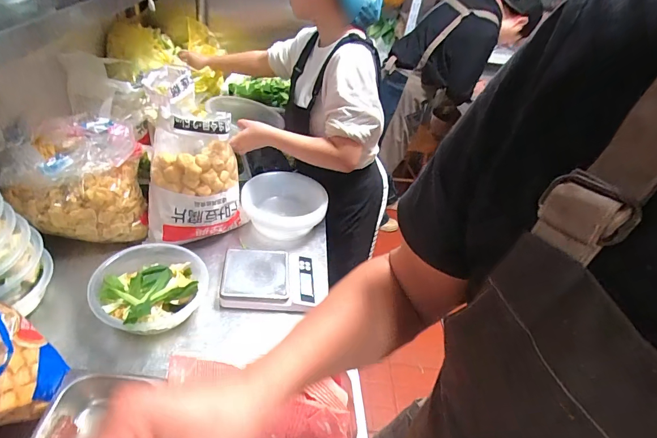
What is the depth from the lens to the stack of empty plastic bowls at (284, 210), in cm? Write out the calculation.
Edge pixels: (240, 203), (327, 203)
Real size across the line of sight ≈ 23.8 cm
Size in pixels = 327 - 240 = 87 px
Focal length ≈ 370 px
Depth = focal length × real size / size in pixels = 370 × 23.8 / 87 = 101.2 cm
